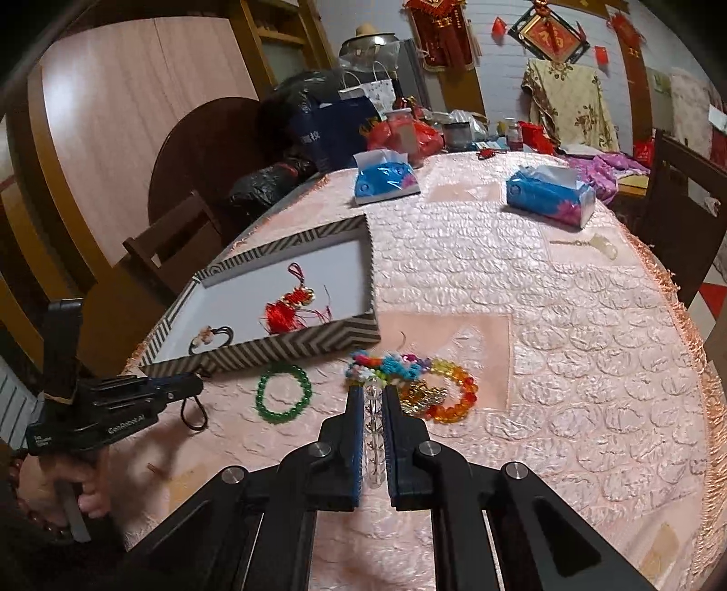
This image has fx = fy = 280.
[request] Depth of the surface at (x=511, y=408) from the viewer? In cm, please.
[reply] 17.2 cm
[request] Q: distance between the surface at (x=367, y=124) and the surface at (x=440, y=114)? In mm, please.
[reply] 298 mm
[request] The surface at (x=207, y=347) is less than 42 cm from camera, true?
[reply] Yep
